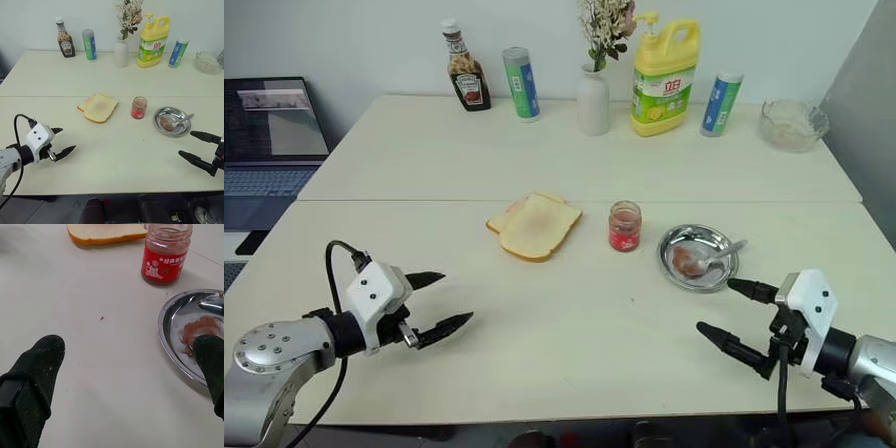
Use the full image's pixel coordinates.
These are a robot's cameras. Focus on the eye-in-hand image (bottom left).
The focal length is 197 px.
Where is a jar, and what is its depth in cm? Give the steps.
Position in the image: (166, 250)
Edges: (145, 244), (185, 254)
Size in pixels = sqrt((185 - 145)**2 + (254 - 244)**2) = 41 px
Actual size ~ 5.5 cm
Distance = focal length * actual size / size in pixels = 197 * 5.5 / 41 = 26.4 cm
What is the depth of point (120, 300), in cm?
27.1
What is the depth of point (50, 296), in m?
0.28
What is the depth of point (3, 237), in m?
0.37
